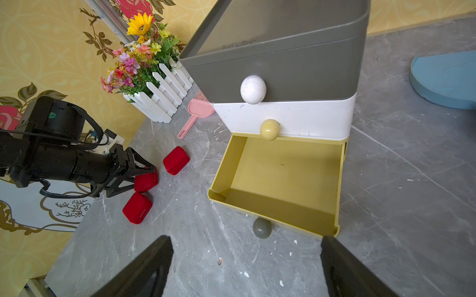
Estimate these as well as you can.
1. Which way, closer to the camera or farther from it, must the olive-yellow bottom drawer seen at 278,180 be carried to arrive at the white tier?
Closer
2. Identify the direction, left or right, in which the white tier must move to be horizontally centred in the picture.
Left
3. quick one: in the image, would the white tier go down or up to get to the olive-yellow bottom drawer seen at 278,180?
Down
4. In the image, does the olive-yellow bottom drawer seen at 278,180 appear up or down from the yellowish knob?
Down
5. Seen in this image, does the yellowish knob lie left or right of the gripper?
Right
